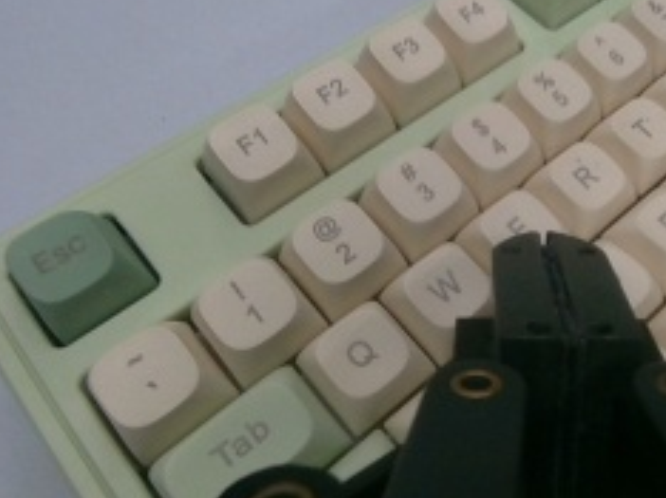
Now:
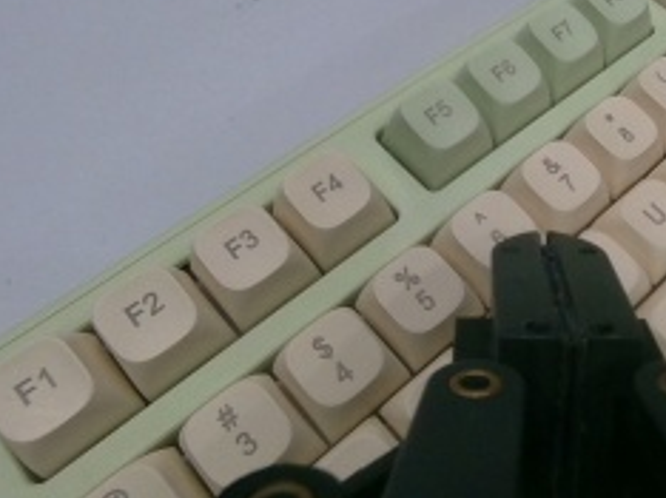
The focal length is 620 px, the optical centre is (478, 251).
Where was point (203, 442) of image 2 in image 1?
[391, 188]
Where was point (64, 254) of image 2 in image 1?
[208, 99]
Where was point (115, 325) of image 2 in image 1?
[310, 101]
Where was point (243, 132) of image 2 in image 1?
[355, 8]
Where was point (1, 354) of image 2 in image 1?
[203, 134]
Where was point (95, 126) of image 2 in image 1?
[222, 0]
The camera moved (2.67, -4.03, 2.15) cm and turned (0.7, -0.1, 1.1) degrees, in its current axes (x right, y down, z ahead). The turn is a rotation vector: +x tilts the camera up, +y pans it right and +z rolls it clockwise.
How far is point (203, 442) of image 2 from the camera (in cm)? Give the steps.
In image 1: (391, 188)
Lens distortion: small
With the camera's turn undone = (391, 188) rotated by (-0.7, 0.1, -1.1) degrees = (391, 197)
Parallax in y = 197 - 442 = -245 px
Pixels from centre = 197 - 251 = -54 px
Depth = (focal length * move down - pixels from centre * move ahead) / parallax = (620 * (-4.03) - (-54) * 2.15) / (-245) = (-2498.6 - (-116.1)) / (-245) = -2382.5 / (-245) = 9.7 cm
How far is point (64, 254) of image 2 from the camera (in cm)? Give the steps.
In image 1: (208, 99)
Lens distortion: small
With the camera's turn undone = (208, 99) rotated by (-0.7, 0.1, -1.1) degrees = (207, 112)
Parallax in x = 207 - 64 = 143 px
Pixels from centre = 207 - 478 = -271 px
Depth = (focal length * move right - pixels from centre * move ahead) / parallax = (620 * 2.67 - (-271) * 2.15) / 143 = (1655.4 - (-582.65)) / 143 = 2238.05 / 143 = 15.7 cm
